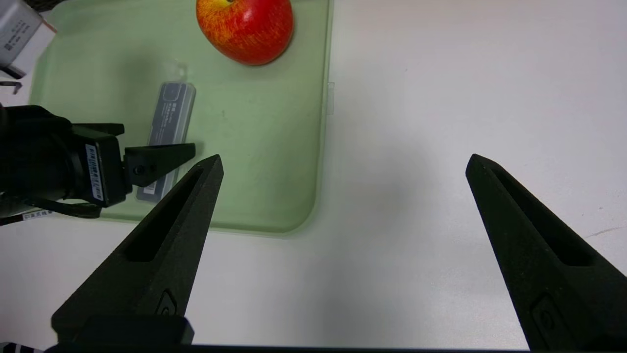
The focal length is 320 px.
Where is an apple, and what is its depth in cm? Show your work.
Location: (245, 27)
Endpoints: (203, 32), (292, 32)
Size in the image = 292 - 203 = 89 px
True size ≈ 7.6 cm
Distance = focal length * true size / size in the image = 320 * 7.6 / 89 = 27.3 cm
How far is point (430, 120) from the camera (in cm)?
25.9
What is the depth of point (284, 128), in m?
0.294
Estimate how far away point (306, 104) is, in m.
0.292
